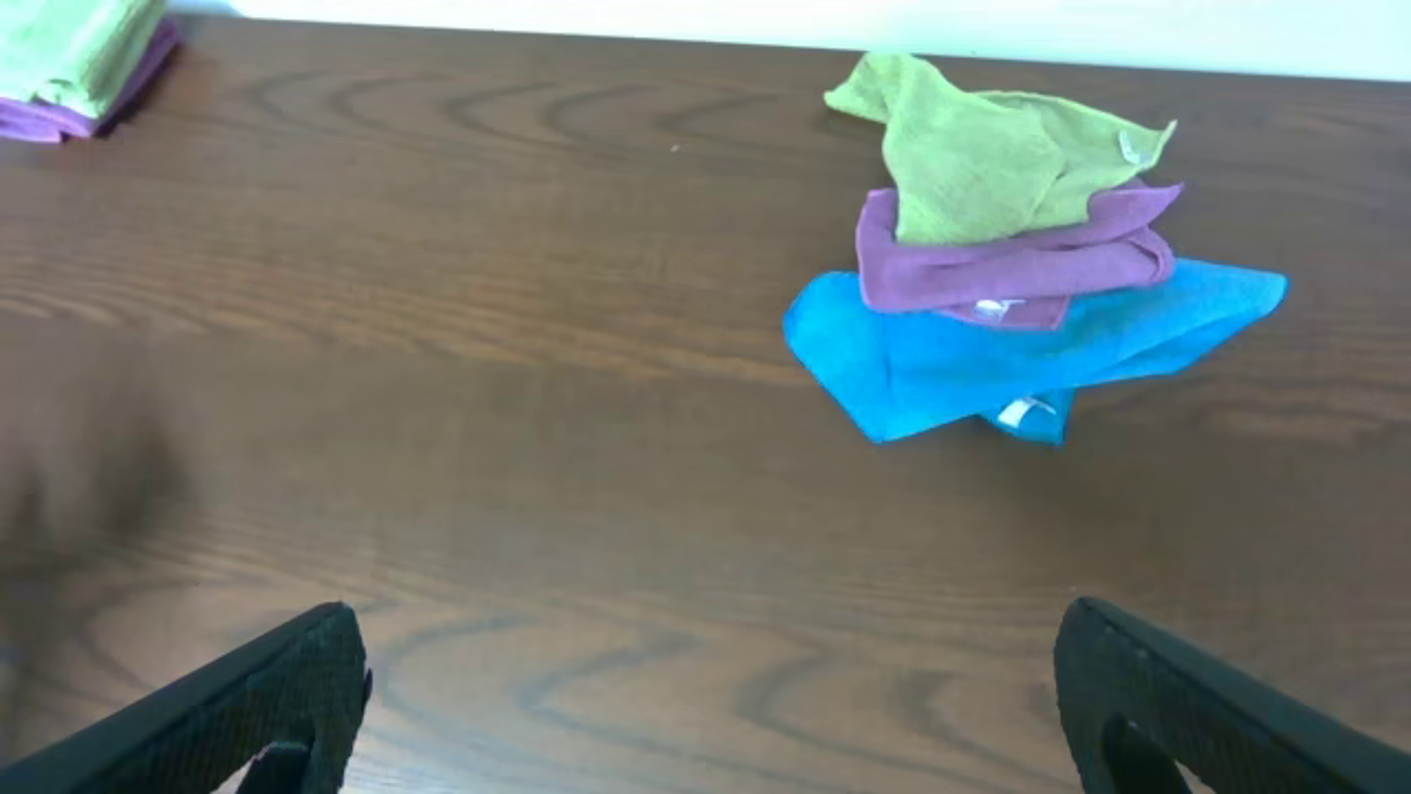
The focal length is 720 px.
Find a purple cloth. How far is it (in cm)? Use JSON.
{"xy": [1002, 283], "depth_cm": 48.7}
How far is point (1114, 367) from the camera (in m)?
0.49
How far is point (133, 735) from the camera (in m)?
0.06
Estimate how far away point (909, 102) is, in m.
0.58
